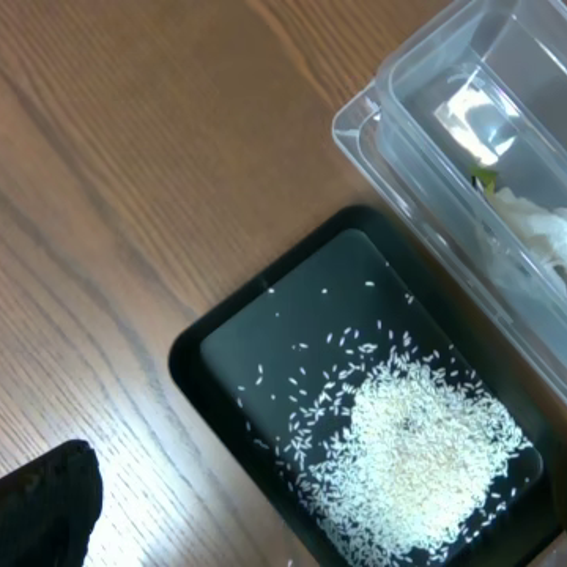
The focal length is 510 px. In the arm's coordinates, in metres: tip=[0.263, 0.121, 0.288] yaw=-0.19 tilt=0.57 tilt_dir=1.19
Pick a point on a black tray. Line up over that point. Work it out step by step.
Black tray: at (348, 281)
Where the gripper would land: (274, 370)
Gap right in the image ≈ 0.057 m
Gap up in the image ≈ 0.069 m
Image right, in the arm's axes = (cos(yaw), sin(yaw)) = (cos(-0.19), sin(-0.19)) = (0.982, -0.189)
Image up, in the arm's axes = (-sin(yaw), cos(yaw)) = (0.189, 0.982)
Move = gap right · image right + gap up · image up = 0.057 · (0.982, -0.189) + 0.069 · (0.189, 0.982) = (0.069, 0.057) m
Goal = tip + move = (0.263, 0.121) + (0.069, 0.057) = (0.332, 0.178) m
Distance to move = √(0.069² + 0.057²) = 0.089 m
Lined up already (within 0.02 m)? 0.089 ≥ 0.02, so no
